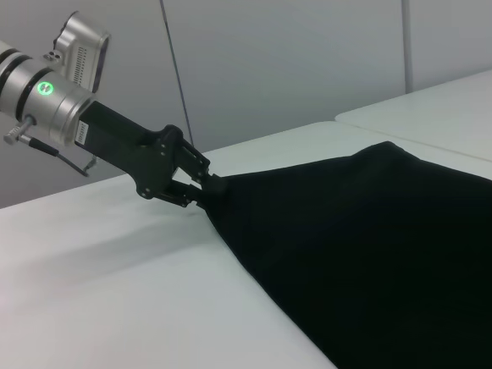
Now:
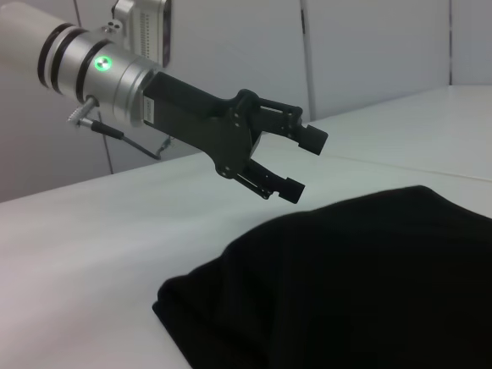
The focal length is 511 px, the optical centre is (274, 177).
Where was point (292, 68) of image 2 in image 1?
[387, 32]
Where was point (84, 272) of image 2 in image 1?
[143, 289]
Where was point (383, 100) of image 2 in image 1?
out of view
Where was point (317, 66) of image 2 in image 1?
[417, 29]
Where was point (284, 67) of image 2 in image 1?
[379, 31]
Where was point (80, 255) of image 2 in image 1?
[143, 265]
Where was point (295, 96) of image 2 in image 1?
[390, 65]
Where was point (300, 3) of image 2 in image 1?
out of view
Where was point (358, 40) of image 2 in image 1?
out of view
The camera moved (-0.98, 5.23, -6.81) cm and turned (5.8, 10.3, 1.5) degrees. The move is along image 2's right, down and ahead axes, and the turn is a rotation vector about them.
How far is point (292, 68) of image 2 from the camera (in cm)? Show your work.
In image 1: (387, 32)
Lens distortion: small
Without the rotation = (387, 32) rotated by (-5.8, -10.3, -1.5) degrees = (289, 88)
Shift in y = 88 - 68 = 20 px
Pixels from centre = 88 - 177 = -89 px
Depth = (focal length × move down - pixels from centre × move ahead) / shift = (511 × 5.23 - (-89) × (-6.81)) / 20 = (2672.53 - 606.09) / 20 = 2066.44 / 20 = 103.3 cm
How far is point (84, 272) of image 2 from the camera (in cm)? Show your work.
In image 1: (143, 289)
Lens distortion: small
Without the rotation = (143, 289) rotated by (-5.8, -10.3, -1.5) degrees = (38, 359)
Shift in y = 359 - 272 = 87 px
Pixels from centre = 359 - 177 = 182 px
Depth = (focal length × move down - pixels from centre × move ahead) / shift = (511 × 5.23 - 182 × (-6.81)) / 87 = (2672.53 - (-1239.42)) / 87 = 3911.95 / 87 = 45.0 cm
